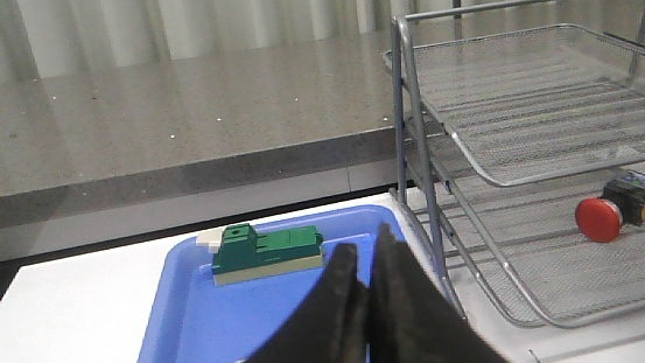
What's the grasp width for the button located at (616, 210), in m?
About 0.049 m
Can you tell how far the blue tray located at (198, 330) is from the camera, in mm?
About 557 mm
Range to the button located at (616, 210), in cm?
About 56.5 cm
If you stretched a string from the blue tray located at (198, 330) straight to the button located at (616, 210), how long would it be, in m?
About 0.424 m
